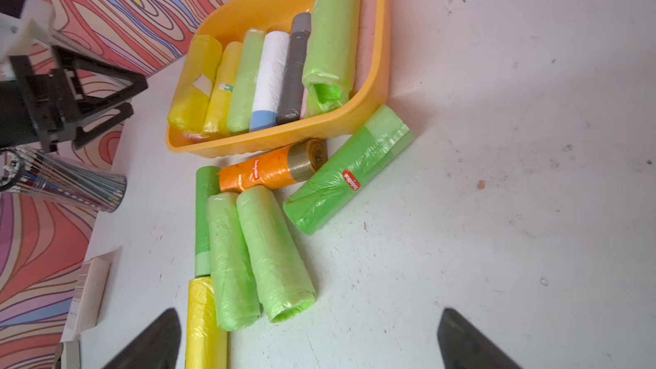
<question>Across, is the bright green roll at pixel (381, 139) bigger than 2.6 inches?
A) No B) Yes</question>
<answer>A</answer>
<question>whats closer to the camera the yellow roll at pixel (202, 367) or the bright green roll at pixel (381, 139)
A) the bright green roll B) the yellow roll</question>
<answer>A</answer>
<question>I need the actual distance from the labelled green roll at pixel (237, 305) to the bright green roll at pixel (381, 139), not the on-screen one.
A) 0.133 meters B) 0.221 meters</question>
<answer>B</answer>
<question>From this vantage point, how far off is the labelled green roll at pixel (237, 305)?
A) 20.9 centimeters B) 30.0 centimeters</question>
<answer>B</answer>
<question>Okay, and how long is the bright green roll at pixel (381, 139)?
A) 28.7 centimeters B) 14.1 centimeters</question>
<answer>B</answer>
